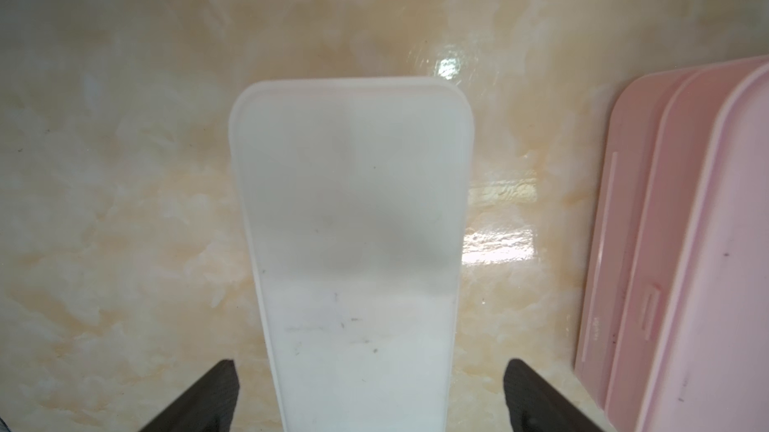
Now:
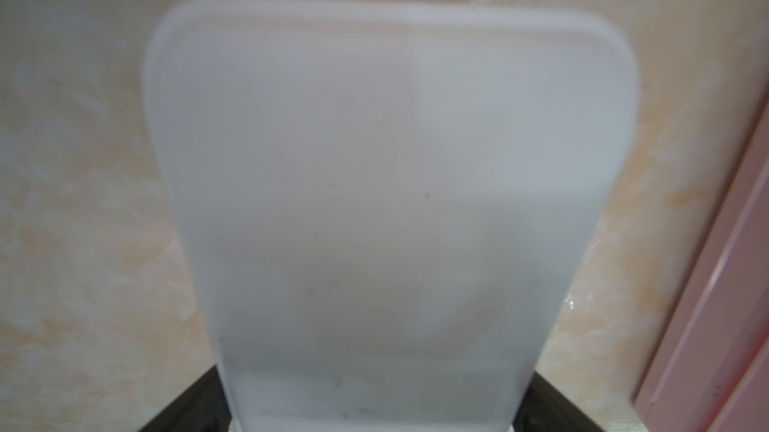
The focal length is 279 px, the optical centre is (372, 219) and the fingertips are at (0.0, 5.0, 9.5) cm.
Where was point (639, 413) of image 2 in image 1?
[578, 375]
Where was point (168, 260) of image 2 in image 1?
[207, 256]
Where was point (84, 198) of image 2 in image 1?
[150, 209]
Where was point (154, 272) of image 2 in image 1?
[194, 267]
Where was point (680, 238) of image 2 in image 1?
[577, 228]
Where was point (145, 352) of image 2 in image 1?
[178, 337]
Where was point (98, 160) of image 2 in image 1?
[165, 182]
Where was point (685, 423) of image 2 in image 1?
[601, 372]
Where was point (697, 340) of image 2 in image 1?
[598, 303]
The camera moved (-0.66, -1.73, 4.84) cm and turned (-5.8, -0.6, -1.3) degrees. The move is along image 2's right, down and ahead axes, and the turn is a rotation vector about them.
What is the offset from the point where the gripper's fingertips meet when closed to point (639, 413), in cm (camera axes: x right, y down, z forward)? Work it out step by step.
In image 1: (578, 375)
Lens distortion: small
Without the rotation = (578, 375) rotated by (5.8, 0.6, 1.3) degrees = (569, 345)
Disparity in x = 569 − 639 = -70 px
Pixels from centre = 569 − 372 = 197 px
Depth = (focal length × move right − pixels from centre × move ahead) / disparity = (279 × (-0.66) − 197 × 4.84) / (-70) = (-184.14 − 953.48) / (-70) = -1137.62 / (-70) = 16.3 cm
Right of the camera ≈ 15.6 cm
Down from the camera ≈ 10.7 cm
From the fingertips = (right, down, depth) − fingertips = (15.6, 10.7, 16.3) − (0.0, 5.0, 9.5) = (15.6, 5.7, 6.8) cm
Would the fingertips close on that exact spot? no
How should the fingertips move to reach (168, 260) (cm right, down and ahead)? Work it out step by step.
In image 1: (207, 256)
Lens distortion: small
Without the rotation = (207, 256) rotated by (5.8, 0.6, 1.3) degrees = (212, 224)
Disparity in x = 212 − 168 = 44 px
Pixels from centre = 212 − 372 = -160 px
Depth = (focal length × move right − pixels from centre × move ahead) / disparity = (279 × (-0.66) − (-160) × 4.84) / 44 = (-184.14 − (-774.4)) / 44 = 590.26 / 44 = 13.4 cm
Right of the camera = (x − centre x) × depth / focal length = (168 − 372) × 13.4 / 279 = -9.8 cm
Down from the camera = (y − centre y) × depth / focal length = (260 − 219) × 13.4 / 279 = 2.0 cm
From the fingertips = (right, down, depth) − fingertips = (-9.8, 2.0, 13.4) − (0.0, 5.0, 9.5) = (-9.8, -3.0, 3.9) cm
Would the fingertips close on that exact spot? no
